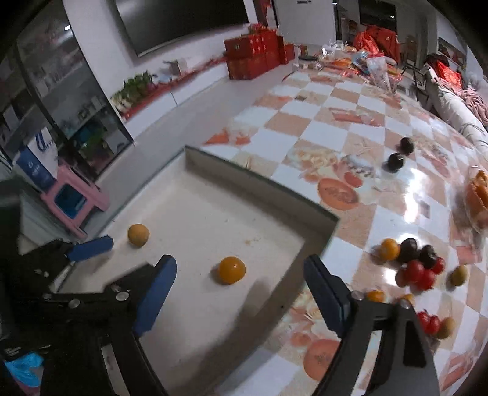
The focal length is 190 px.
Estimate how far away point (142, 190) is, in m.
0.213
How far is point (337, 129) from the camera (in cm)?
25.6
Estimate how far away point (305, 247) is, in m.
0.166
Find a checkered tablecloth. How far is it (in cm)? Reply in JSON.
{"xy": [335, 128], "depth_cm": 25.9}
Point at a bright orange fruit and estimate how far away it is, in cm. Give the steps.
Location: (231, 270)
Edges: (225, 257), (237, 281)
Size in the image = √((237 - 225)² + (281 - 257)²) = 27 px
Physical size ≈ 2.3 cm
Distance from the camera = focal length · physical size / size in the image = 190 · 2.3 / 27 = 16.2 cm
